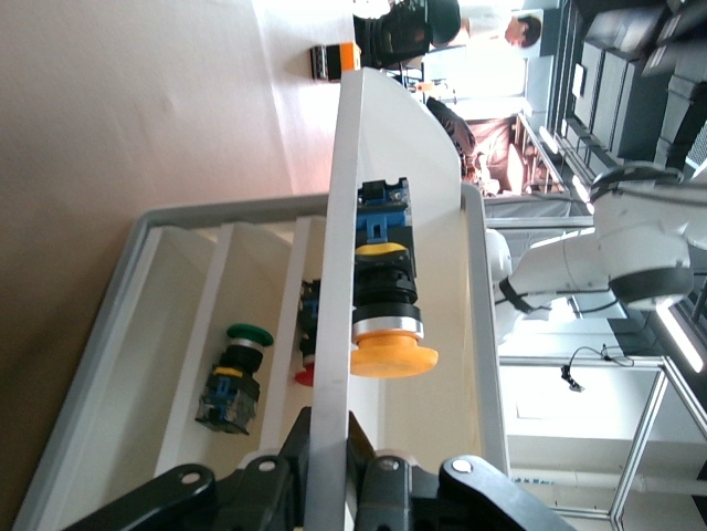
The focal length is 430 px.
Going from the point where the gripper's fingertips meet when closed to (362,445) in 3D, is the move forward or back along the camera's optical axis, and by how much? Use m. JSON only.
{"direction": "back", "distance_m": 0.033}

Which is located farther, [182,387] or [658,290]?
[658,290]

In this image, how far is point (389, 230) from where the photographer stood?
196 mm

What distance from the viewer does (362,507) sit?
92 mm

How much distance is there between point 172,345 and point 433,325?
21.6cm

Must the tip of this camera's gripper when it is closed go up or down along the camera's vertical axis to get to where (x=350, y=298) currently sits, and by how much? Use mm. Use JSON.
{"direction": "up", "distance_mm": 52}

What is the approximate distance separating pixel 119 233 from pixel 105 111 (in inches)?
3.76

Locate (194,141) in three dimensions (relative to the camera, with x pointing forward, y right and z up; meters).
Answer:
(0.451, -0.171, 0.136)

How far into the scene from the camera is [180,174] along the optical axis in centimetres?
42.6

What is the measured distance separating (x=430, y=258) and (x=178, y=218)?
0.21 m

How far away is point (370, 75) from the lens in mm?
243

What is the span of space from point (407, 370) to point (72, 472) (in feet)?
0.80

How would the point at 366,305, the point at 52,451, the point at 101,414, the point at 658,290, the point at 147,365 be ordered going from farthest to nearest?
the point at 658,290 > the point at 147,365 > the point at 101,414 > the point at 52,451 > the point at 366,305

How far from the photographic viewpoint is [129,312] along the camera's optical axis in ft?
1.09

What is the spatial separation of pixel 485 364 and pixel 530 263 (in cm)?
52.1

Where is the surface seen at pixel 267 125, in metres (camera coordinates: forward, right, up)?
(0.638, -0.133, 0.216)

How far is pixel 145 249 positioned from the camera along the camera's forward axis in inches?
13.91

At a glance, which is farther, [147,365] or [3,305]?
[147,365]

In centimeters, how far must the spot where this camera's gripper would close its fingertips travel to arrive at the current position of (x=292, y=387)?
12.5

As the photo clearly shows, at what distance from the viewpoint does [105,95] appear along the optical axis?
1.085 feet

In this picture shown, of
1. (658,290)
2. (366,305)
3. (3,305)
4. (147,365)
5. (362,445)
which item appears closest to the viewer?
(362,445)

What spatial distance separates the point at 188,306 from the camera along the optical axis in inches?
14.64

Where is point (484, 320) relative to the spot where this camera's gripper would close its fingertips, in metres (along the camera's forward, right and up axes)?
(0.099, 0.089, 0.031)

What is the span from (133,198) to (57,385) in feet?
0.51

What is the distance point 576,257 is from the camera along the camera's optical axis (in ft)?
2.11

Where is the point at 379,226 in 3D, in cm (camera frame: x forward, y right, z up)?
(19.6, 1.0, 2.0)

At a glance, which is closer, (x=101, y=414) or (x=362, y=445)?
(x=362, y=445)
